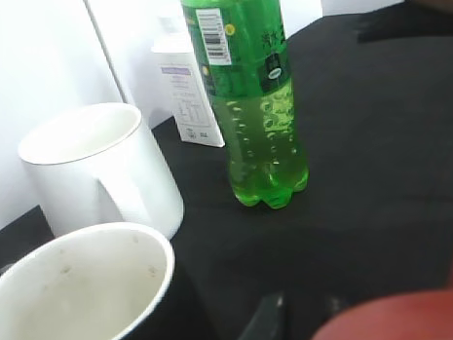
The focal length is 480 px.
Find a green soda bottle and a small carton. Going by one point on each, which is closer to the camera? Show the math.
Green soda bottle: pixel (248, 92), depth ≈ 30.0 cm
Small carton: pixel (193, 102), depth ≈ 43.5 cm
Depths: 30.0 < 43.5
Answer: green soda bottle
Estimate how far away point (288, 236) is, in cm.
32.5
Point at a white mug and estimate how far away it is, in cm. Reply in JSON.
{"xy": [99, 170], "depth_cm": 29.0}
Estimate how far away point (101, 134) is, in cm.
35.3
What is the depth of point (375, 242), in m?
0.306
